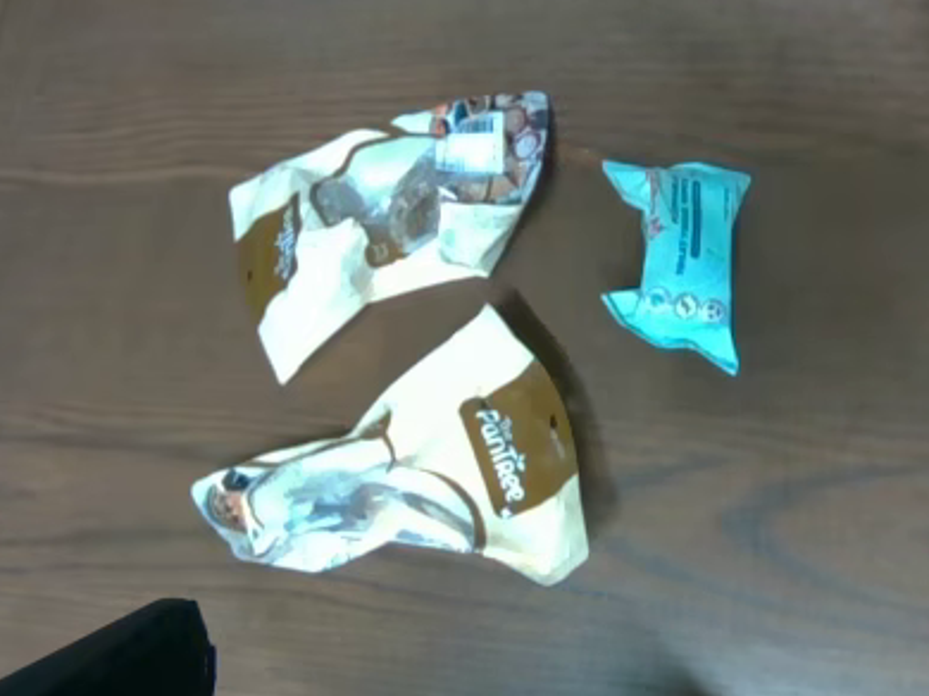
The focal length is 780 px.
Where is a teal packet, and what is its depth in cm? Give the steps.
Position in the image: (672, 311)
Edge pixels: (665, 350), (677, 164)
Apparent span = √((677 − 665)² + (350 − 164)²) = 186 px
Actual span ≈ 10.6 cm
Depth = focal length × actual span ÷ apparent span = 780 × 10.6 ÷ 186 = 44.5 cm
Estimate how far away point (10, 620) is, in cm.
48.4
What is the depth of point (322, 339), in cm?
47.6
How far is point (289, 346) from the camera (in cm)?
47.7
